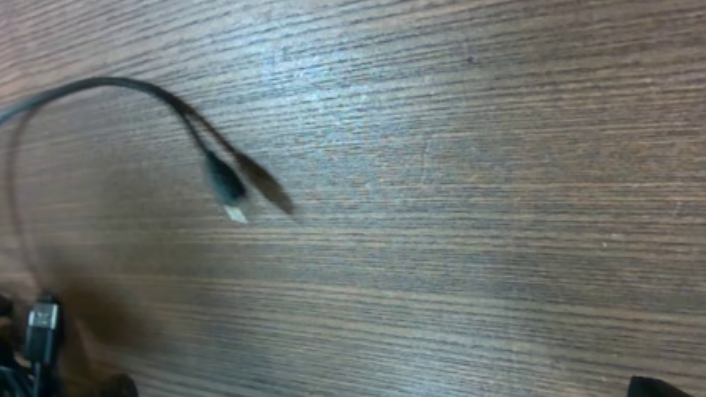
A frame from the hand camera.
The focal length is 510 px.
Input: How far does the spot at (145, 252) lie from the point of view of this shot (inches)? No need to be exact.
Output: Approximately 9 inches.
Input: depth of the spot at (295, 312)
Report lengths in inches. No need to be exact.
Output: It's about 7 inches away.
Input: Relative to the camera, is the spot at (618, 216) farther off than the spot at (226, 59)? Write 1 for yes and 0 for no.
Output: 0
